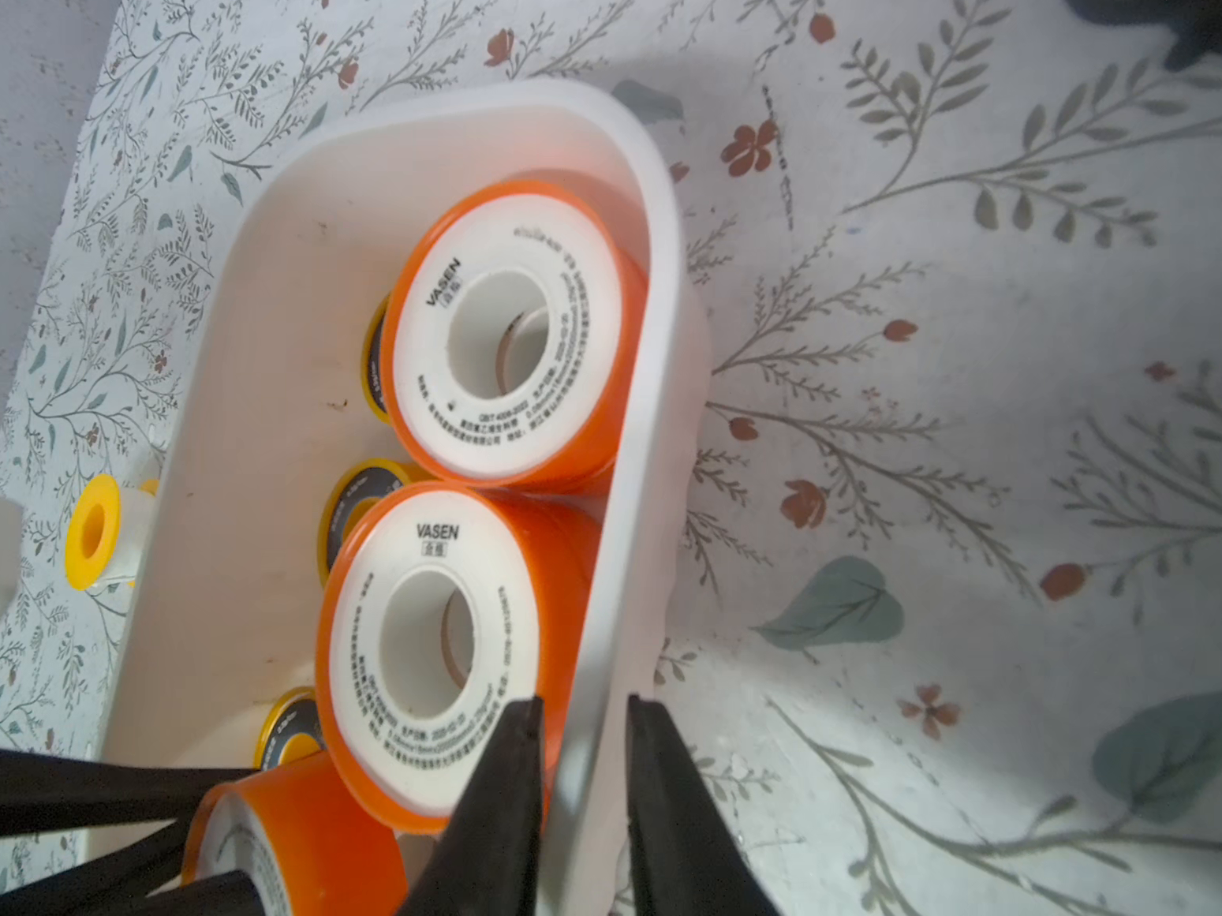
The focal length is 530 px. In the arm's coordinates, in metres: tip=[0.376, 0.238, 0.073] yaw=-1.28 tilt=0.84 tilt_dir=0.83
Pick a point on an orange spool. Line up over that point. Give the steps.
Orange spool: pixel (450, 555)
Where the gripper would land: (585, 734)
Error right in the picture ≈ -0.040 m
Error up in the picture ≈ 0.030 m
Picture right, in the arm's axes = (cos(yaw), sin(yaw)) = (cos(-1.28), sin(-1.28)) = (0.287, -0.958)
Picture up, in the arm's axes = (-sin(yaw), cos(yaw)) = (0.958, 0.287)
Move = error right × picture right + error up × picture up = -0.040 × (0.287, -0.958) + 0.030 × (0.958, 0.287) = (0.017, 0.047) m
New position = tip + move = (0.376, 0.238) + (0.017, 0.047) = (0.393, 0.285) m
Distance to move = √(0.017² + 0.047²) = 0.050 m
Lined up already (within 0.02 m)? 0.050 ≥ 0.02, so no
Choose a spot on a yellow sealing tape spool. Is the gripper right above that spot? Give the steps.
Yellow sealing tape spool: pixel (376, 476)
Where the gripper would land: (585, 734)
Error right in the picture ≈ -0.106 m
Error up in the picture ≈ 0.056 m
Picture right, in the arm's axes = (cos(yaw), sin(yaw)) = (cos(-1.28), sin(-1.28)) = (0.287, -0.958)
Picture up, in the arm's axes = (-sin(yaw), cos(yaw)) = (0.958, 0.287)
Move = error right × picture right + error up × picture up = -0.106 × (0.287, -0.958) + 0.056 × (0.958, 0.287) = (0.023, 0.118) m
New position = tip + move = (0.376, 0.238) + (0.023, 0.118) = (0.399, 0.356) m
Distance to move = √(0.023² + 0.118²) = 0.120 m
Lined up (within 0.02 m)? 0.120 ≥ 0.02, so no
